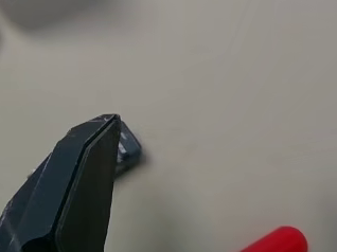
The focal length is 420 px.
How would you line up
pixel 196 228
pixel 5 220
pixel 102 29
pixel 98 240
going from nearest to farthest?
1. pixel 5 220
2. pixel 98 240
3. pixel 196 228
4. pixel 102 29

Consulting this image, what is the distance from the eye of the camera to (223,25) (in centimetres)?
22.2

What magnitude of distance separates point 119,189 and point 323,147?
0.099 meters

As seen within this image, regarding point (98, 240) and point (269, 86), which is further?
point (269, 86)

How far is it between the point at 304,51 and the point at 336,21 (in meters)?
0.033

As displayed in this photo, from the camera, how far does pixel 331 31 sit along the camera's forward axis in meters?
0.229

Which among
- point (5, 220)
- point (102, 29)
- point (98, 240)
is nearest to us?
point (5, 220)

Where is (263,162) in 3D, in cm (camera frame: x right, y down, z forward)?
(4.4, 1.7, 19.2)

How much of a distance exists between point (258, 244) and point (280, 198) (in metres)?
0.027

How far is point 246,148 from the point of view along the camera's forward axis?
7.64 inches

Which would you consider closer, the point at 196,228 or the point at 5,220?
the point at 5,220

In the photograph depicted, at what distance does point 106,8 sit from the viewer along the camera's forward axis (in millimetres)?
218

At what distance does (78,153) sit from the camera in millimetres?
99

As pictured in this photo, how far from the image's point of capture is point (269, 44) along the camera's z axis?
0.722 ft

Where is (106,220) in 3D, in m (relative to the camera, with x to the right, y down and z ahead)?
(-0.016, 0.025, 0.113)

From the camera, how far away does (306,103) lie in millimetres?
208

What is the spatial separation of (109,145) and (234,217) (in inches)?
3.40

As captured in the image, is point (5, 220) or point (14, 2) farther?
point (14, 2)

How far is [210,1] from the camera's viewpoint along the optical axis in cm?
22.8

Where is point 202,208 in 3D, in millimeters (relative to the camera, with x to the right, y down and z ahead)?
(15, 35, 181)

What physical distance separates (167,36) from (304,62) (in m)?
0.075

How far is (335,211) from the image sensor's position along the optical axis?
186 millimetres
